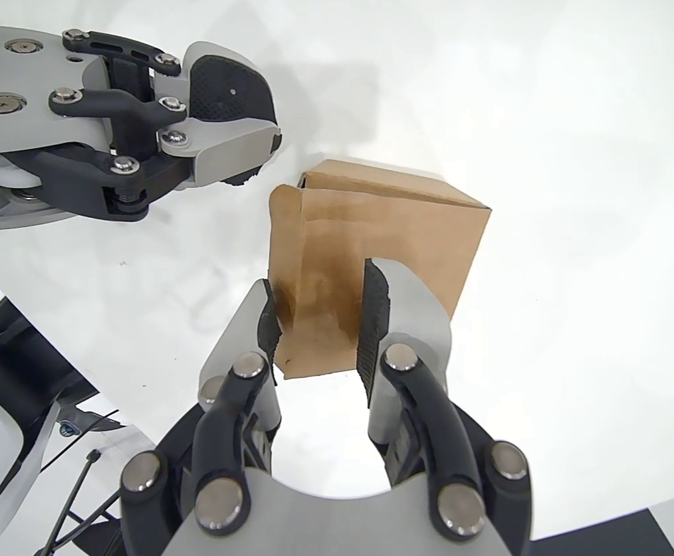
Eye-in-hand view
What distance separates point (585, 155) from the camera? About 18.4 cm.
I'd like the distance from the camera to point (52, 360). About 64.7 cm.
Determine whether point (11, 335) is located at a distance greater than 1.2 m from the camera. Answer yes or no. No.
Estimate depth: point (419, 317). That's 9.3 cm.
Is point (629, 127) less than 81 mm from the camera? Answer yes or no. No.
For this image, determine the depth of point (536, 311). Around 23.0 cm.
